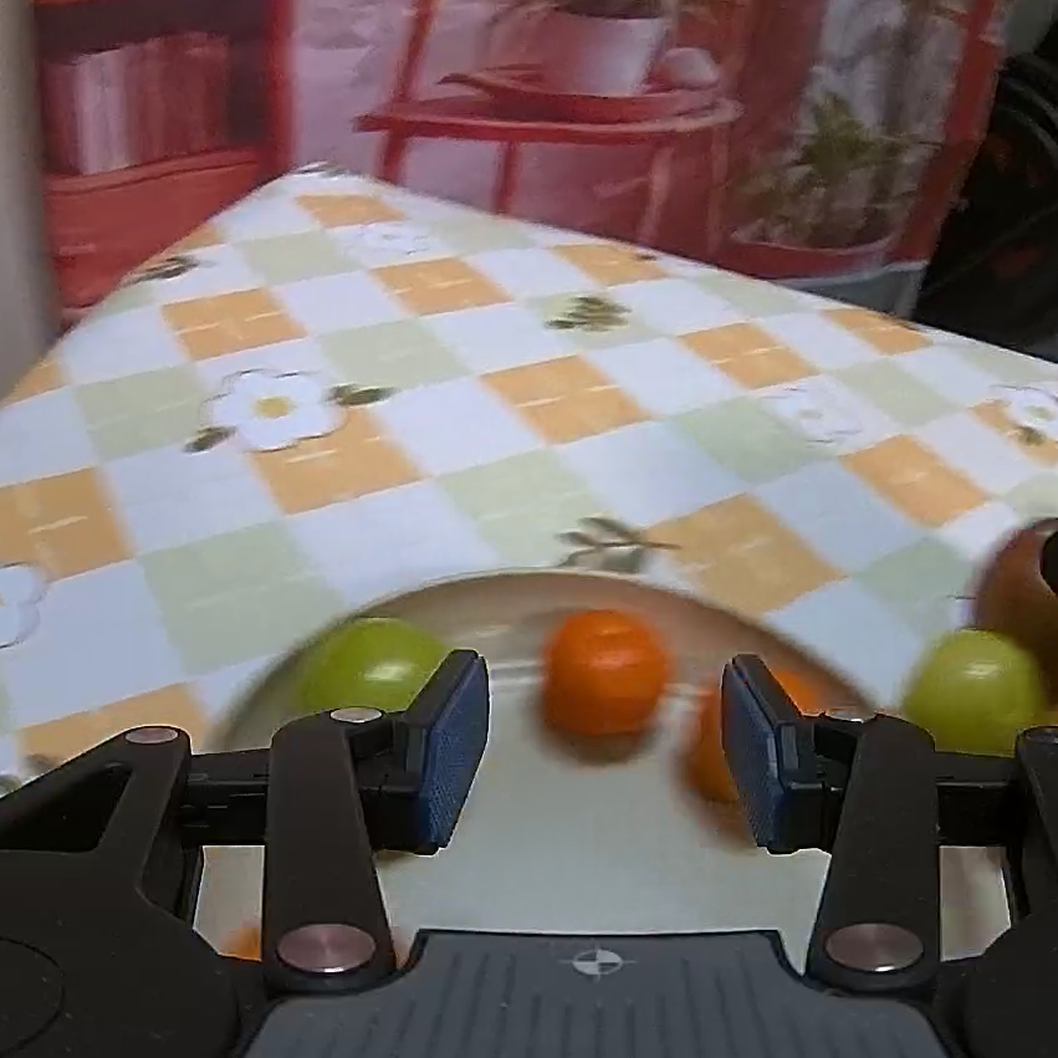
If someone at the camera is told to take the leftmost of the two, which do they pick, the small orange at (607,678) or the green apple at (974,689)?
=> The small orange
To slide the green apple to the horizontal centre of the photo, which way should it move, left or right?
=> Left
